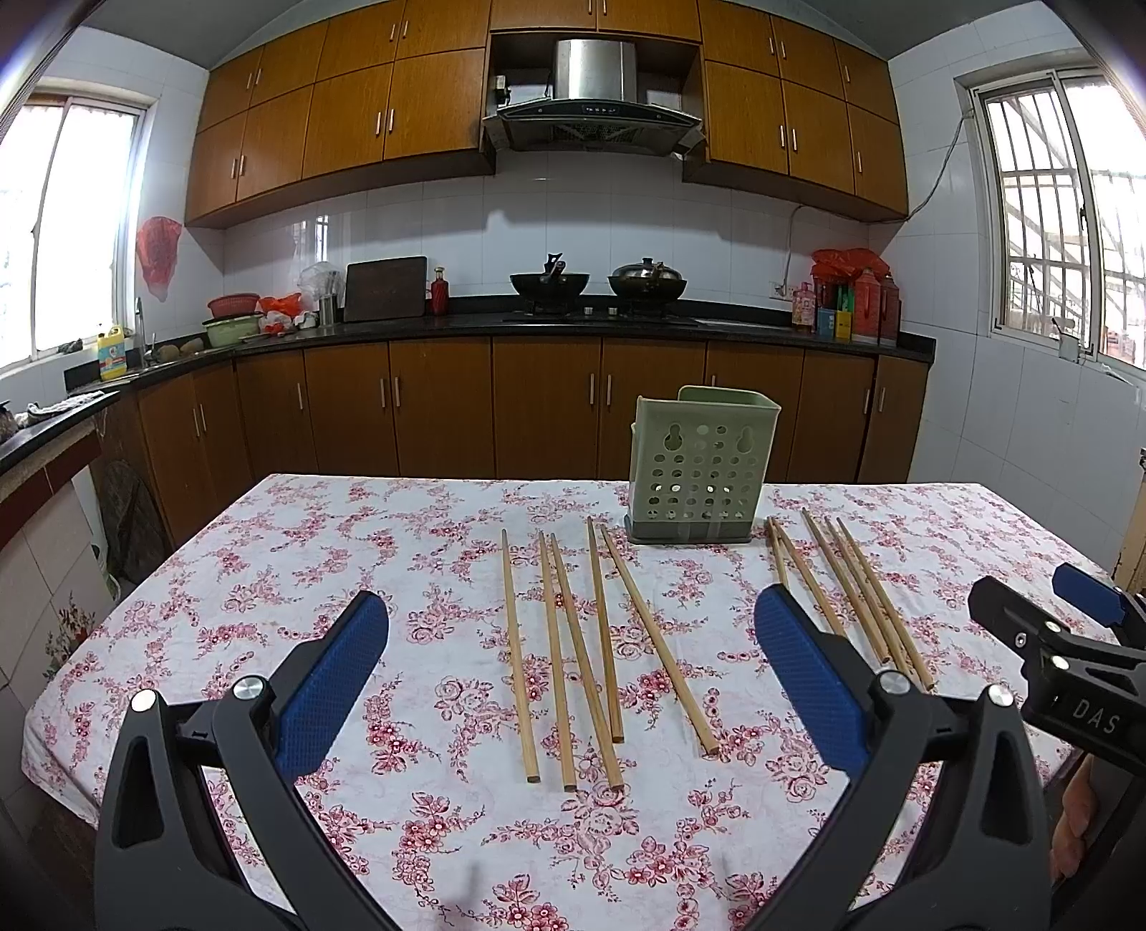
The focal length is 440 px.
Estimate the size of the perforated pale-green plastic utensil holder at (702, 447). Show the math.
Actual size ≈ 15.1 cm
Opposite edges: (697, 541), (708, 386)
Size in pixels = √((708 - 697)² + (541 - 386)²) = 155 px
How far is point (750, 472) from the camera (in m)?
0.39
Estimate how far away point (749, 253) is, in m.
1.84
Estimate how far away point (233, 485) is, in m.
1.45
